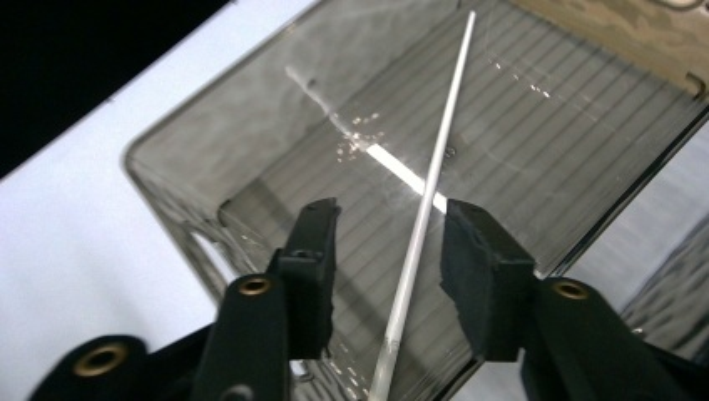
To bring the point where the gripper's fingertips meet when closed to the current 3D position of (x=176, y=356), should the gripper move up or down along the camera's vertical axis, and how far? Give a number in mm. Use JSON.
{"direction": "down", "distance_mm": 20}

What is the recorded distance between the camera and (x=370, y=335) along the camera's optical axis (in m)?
0.186

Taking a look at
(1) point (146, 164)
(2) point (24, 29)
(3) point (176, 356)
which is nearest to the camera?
(3) point (176, 356)

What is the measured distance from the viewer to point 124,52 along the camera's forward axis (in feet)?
0.979

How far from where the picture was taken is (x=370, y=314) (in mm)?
189

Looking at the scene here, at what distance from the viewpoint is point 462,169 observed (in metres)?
0.208

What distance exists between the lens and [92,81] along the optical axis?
0.294 m

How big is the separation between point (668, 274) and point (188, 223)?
22.6cm

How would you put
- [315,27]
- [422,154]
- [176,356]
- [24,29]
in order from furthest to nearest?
[24,29] > [422,154] > [315,27] > [176,356]

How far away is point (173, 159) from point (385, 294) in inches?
4.99

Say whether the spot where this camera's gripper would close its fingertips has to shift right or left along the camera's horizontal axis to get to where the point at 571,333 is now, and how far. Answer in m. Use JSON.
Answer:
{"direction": "right", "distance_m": 0.025}

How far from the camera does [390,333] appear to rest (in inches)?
7.23

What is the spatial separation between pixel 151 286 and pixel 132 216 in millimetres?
51

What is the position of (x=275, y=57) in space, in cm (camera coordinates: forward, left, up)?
(18.1, 3.9, 7.1)

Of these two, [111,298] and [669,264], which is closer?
[669,264]

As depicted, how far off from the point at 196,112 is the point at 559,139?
0.193 m

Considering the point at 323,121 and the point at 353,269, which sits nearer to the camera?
the point at 353,269

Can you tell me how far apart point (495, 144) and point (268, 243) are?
0.473 feet

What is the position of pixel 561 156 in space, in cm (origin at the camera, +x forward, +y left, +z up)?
(20.1, -11.5, 2.5)

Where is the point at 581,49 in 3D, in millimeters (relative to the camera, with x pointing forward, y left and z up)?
(223, -140, 93)

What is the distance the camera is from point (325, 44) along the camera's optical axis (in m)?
0.197

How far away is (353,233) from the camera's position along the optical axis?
0.207 meters

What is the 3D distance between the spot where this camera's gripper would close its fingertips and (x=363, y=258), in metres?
0.092

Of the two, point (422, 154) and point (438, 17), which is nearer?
point (422, 154)

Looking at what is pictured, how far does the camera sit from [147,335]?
20.7cm

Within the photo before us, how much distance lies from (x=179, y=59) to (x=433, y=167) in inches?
8.50

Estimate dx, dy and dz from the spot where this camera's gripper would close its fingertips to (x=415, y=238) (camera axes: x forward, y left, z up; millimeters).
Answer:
(86, -25, -14)
